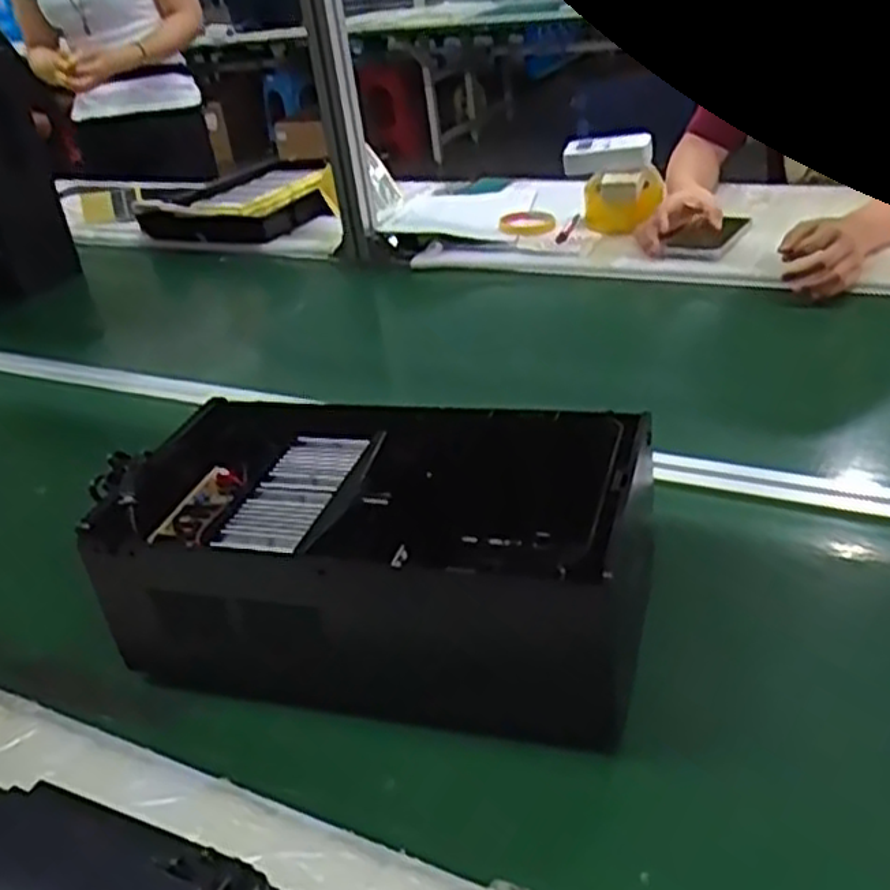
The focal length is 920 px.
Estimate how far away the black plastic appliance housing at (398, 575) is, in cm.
64.5
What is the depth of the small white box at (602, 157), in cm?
131.2
